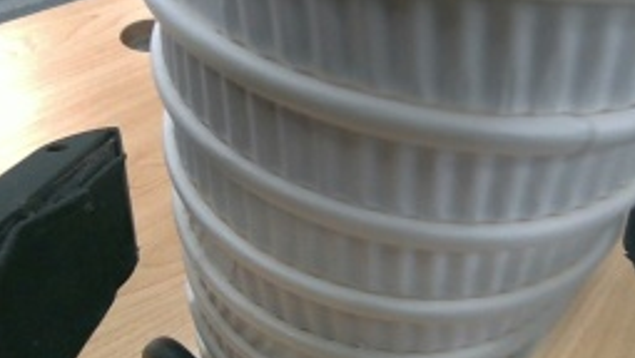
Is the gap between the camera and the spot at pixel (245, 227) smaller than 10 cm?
Yes

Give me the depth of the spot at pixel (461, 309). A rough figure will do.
Maybe 7 cm.

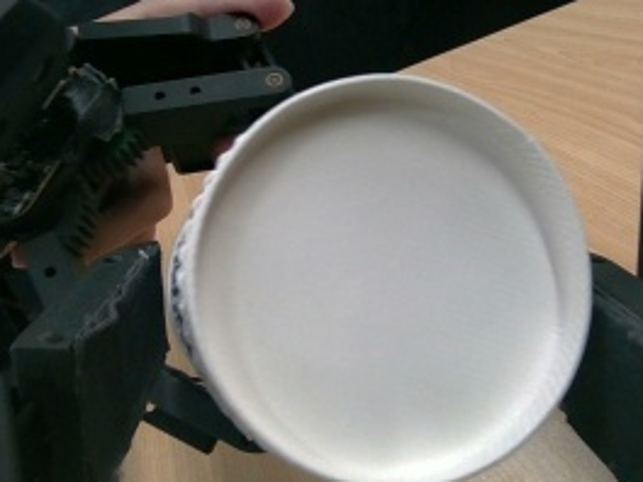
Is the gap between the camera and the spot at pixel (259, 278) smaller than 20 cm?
Yes

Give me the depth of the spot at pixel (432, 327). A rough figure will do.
Maybe 8 cm.

